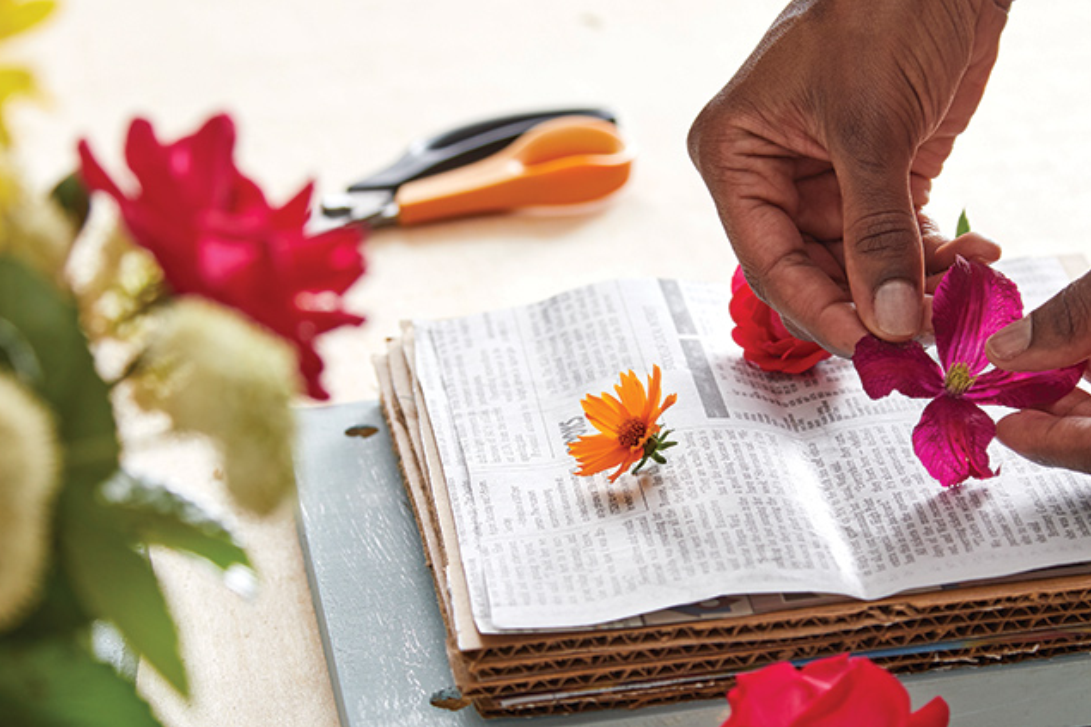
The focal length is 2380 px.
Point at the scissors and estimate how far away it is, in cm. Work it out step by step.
Location: (492, 169)
Edges: (320, 212), (622, 145)
Span in the image = √((622 − 320)² + (212 − 145)²) = 309 px
Real span ≈ 12.2 cm
Depth = focal length × real span / span in the image = 2380 × 12.2 / 309 = 94.0 cm
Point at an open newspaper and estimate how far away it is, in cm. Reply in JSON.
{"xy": [756, 519], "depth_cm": 68.7}
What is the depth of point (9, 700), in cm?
49.1
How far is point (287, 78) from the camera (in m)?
1.036
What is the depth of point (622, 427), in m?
0.704
